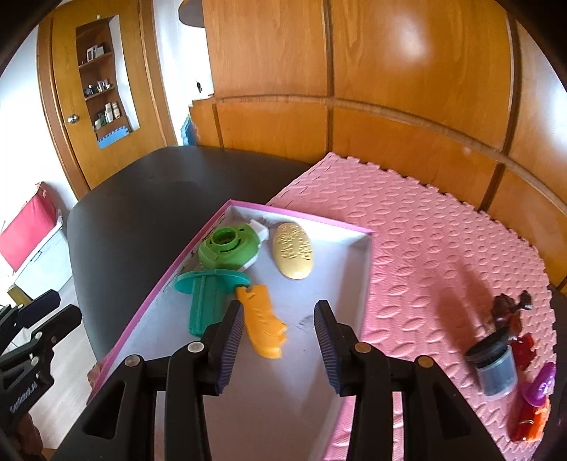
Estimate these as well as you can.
[request] What distance is pixel (420, 339) from the camera at? Answer in mm. A rough figure will do. Return JSON.
[reply] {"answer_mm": 173}
[request] How far is pixel (262, 133) from me, looking through this camera? Answer in mm. A rough figure will do. Return JSON.
[reply] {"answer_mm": 549}
[request] Let me check the distance from pixel (420, 339) to pixel (262, 133). Answer in mm. A rough figure will do. Return JSON.
[reply] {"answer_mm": 589}
